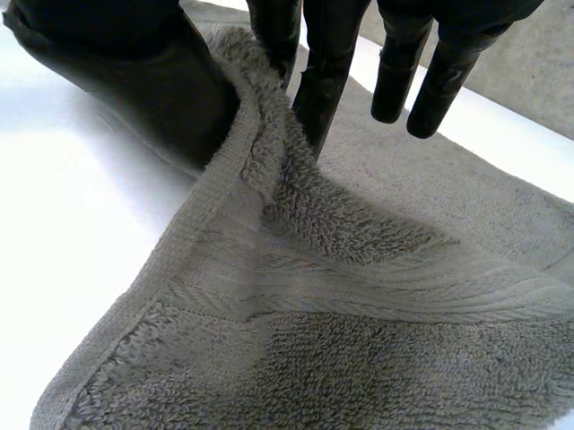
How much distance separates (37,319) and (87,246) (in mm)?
65

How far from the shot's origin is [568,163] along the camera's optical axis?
0.482 metres

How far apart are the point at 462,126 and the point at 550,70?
0.168 metres

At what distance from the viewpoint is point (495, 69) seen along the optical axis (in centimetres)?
57.9

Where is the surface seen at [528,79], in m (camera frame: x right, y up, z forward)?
(0.385, 0.209, 0.550)

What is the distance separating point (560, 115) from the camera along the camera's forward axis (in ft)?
1.748

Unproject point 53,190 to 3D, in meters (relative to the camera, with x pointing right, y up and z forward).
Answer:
(-0.209, 0.020, 0.318)

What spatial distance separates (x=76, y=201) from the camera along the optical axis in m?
0.315

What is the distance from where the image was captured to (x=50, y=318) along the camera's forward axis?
0.815ft

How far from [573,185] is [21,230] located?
2.007 ft

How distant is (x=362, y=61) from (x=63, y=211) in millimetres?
534

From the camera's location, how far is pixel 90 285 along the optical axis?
268 millimetres

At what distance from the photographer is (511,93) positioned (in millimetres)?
572

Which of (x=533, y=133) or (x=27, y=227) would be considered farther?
(x=533, y=133)

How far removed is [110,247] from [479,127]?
509mm

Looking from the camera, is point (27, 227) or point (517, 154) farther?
point (517, 154)

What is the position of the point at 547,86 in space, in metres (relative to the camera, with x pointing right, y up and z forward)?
(0.403, 0.193, 0.535)

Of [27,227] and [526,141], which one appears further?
[526,141]

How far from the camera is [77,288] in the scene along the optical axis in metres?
0.264

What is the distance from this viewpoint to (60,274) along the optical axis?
268 mm

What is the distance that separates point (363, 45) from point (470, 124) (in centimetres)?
29.1
